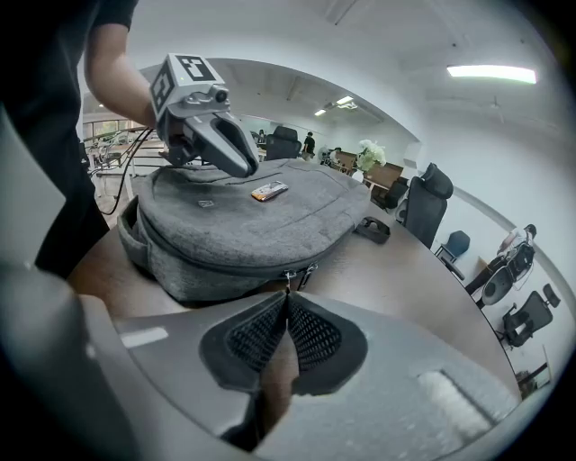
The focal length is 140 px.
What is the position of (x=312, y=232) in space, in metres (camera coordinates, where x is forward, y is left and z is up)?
(0.166, -0.030, -0.010)

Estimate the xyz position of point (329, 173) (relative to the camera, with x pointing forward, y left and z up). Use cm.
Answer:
(32.2, -10.5, 12.8)

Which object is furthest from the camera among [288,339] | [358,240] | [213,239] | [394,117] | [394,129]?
[394,129]

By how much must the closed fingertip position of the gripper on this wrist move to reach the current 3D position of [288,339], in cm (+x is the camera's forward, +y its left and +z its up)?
(0.9, -0.7, -6.6)

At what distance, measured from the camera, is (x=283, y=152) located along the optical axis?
66.54 inches

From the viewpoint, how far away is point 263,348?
0.221 ft

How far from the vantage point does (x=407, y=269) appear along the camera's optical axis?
21.8 centimetres

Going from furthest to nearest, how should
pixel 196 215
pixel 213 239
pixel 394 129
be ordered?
pixel 394 129
pixel 196 215
pixel 213 239

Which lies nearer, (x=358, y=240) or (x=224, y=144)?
(x=224, y=144)

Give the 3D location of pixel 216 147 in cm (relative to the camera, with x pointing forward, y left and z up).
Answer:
(13.1, 8.0, 8.7)

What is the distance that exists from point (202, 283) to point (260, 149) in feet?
7.06

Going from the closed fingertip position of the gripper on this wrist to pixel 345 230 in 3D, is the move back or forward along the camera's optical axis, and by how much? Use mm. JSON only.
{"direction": "forward", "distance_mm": 71}

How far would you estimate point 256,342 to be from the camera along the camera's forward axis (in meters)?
0.06

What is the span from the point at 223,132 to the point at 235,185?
11.1 cm

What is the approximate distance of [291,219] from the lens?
0.20 metres

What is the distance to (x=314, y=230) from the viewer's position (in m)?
0.17

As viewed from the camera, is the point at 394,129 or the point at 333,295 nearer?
the point at 333,295

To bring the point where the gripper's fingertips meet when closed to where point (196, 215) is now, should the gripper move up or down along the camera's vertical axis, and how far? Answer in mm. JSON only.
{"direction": "up", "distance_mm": 64}

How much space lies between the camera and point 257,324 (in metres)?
0.07

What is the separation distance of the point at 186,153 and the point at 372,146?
2.249 feet

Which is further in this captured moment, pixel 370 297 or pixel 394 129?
pixel 394 129

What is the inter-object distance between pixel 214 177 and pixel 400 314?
39.4 centimetres

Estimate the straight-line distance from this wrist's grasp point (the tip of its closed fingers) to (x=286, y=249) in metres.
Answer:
0.03

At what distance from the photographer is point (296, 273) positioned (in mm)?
117

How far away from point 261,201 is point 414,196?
2.946ft

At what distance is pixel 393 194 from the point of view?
8.565ft
